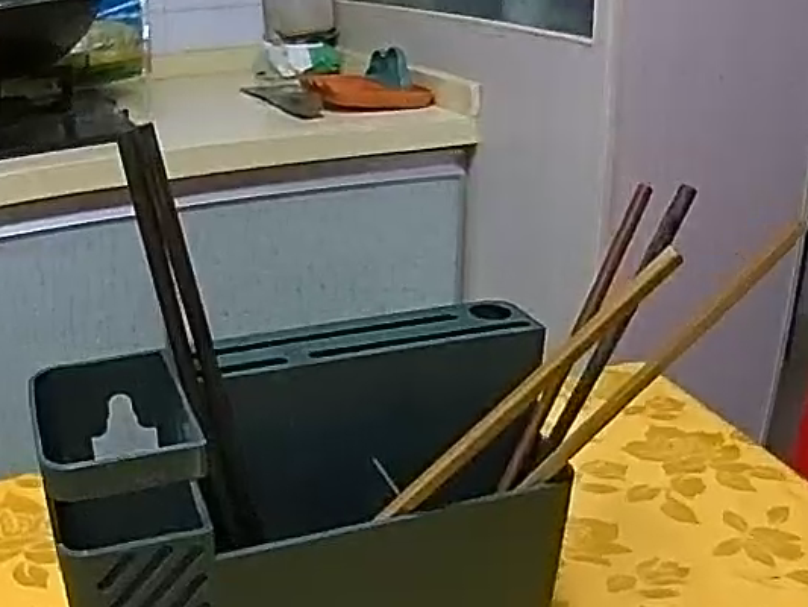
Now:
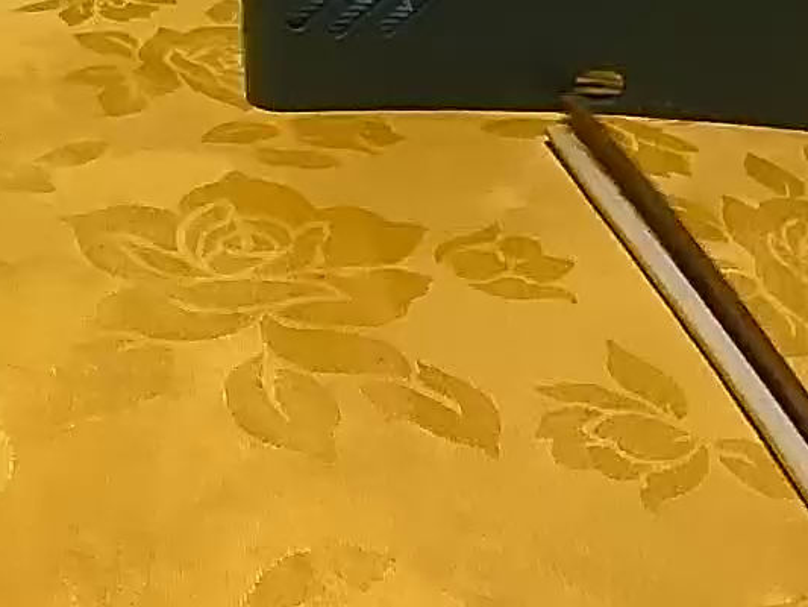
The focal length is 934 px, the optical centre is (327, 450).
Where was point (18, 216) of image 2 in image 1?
out of view
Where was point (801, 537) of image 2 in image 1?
out of view
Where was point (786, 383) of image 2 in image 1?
out of view
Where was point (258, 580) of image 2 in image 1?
out of view
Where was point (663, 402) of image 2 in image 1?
out of view
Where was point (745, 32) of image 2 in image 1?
out of view
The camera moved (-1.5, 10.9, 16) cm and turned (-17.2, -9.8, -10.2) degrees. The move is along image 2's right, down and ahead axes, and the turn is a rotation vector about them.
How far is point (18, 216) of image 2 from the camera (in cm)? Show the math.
In image 1: out of view, so can't triangulate
Estimated depth ~ 22.0 cm
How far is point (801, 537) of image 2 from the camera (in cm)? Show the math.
In image 1: out of view, so can't triangulate
Estimated depth ~ 15.6 cm
